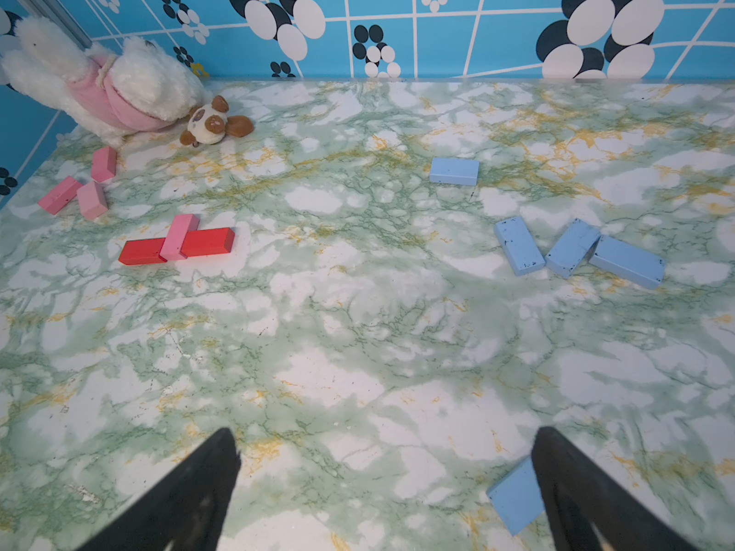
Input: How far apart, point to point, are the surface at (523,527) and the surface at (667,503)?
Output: 11.3 centimeters
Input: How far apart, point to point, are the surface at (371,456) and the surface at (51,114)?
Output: 86.7 centimeters
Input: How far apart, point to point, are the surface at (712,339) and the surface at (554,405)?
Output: 16.1 centimeters
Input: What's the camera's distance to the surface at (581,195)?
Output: 36.0 centimeters
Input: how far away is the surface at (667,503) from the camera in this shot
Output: 23.1 centimeters
